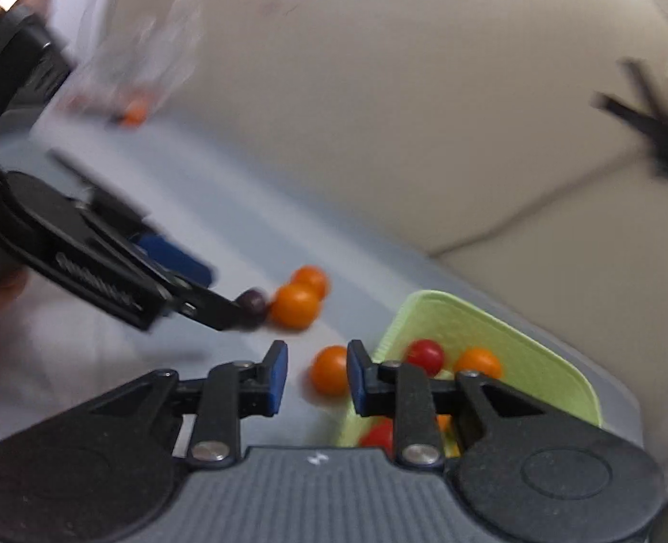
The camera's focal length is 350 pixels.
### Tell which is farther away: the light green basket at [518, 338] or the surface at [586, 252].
The surface at [586, 252].

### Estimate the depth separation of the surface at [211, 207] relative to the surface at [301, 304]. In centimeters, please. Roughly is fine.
13 centimetres.

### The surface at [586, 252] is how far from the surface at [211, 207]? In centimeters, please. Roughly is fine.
42 centimetres.

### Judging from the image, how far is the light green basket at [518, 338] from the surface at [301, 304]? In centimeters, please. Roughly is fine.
16 centimetres.

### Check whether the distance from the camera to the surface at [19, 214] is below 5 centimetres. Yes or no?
No.

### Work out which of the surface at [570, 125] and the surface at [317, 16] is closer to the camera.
The surface at [570, 125].

